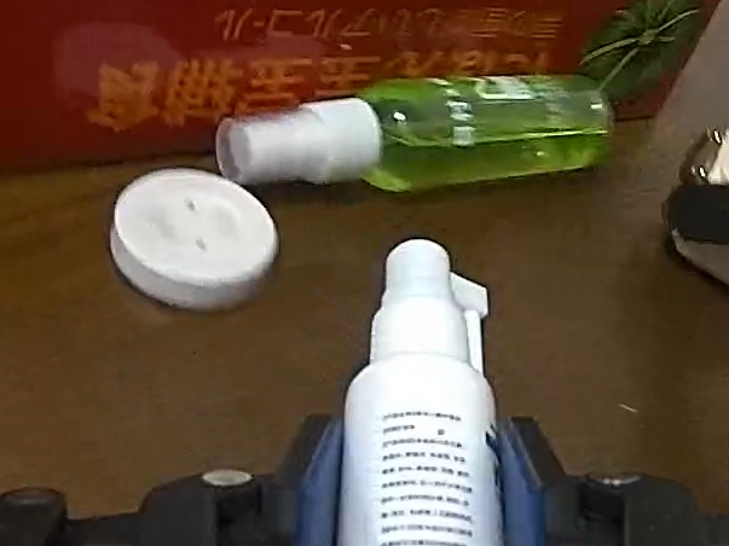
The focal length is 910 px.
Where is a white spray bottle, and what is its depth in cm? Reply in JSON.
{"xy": [421, 499], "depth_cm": 12.3}
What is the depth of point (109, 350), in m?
0.19
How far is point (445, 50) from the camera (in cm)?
27.4
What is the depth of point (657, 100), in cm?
36.3
